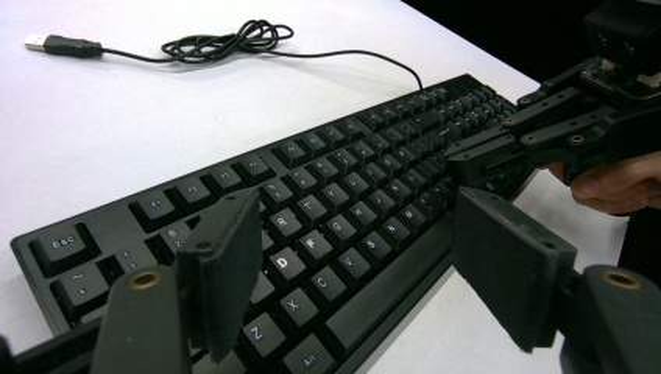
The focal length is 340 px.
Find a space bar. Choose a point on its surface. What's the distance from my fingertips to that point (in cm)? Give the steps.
Where the fingertips would meet: at (359, 209), depth ≈ 11.4 cm
Space bar: at (349, 324), depth ≈ 14.9 cm
Forward = object depth - fingertip depth = 14.9 - 11.4 = 3.5 cm
Right of the fingertips ≈ -0.1 cm
Down from the fingertips ≈ 5.4 cm
Straight-line distance = √(forward² + right² + down²) = √(3.5² + (-0.1)² + 5.4²) = 6.4 cm
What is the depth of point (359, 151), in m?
0.231
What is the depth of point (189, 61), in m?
0.280
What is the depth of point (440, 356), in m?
0.171
